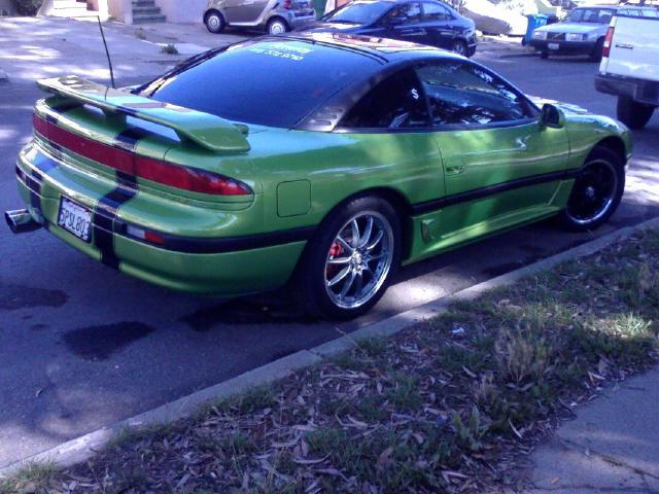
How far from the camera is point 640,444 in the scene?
3.77 meters

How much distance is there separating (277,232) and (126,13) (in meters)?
19.8

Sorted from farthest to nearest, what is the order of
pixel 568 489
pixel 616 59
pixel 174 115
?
pixel 616 59 → pixel 174 115 → pixel 568 489

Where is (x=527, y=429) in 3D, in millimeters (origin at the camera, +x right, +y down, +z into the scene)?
(843, 777, 3787)

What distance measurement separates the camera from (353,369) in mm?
4211

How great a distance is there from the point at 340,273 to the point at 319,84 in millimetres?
1079

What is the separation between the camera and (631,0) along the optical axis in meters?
31.6

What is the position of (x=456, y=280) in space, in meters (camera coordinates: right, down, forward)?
(0.84, 0.22, 5.88)

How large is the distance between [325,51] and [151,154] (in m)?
1.59

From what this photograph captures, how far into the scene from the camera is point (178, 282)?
4395 mm

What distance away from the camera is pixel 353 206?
187 inches

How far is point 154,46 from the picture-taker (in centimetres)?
1917

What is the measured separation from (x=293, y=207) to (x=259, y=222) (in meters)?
0.22

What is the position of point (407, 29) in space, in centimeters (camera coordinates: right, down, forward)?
(156, -437, 1786)

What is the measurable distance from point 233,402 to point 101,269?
215 centimetres

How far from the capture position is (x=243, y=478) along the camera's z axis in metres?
3.31

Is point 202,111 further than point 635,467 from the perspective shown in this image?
Yes

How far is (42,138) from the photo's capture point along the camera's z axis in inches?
203

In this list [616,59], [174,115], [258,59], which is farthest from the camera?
[616,59]

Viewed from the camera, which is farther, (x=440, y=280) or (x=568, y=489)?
(x=440, y=280)

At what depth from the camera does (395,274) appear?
17.8ft

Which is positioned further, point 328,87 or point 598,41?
point 598,41

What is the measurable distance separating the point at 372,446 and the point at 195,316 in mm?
1854
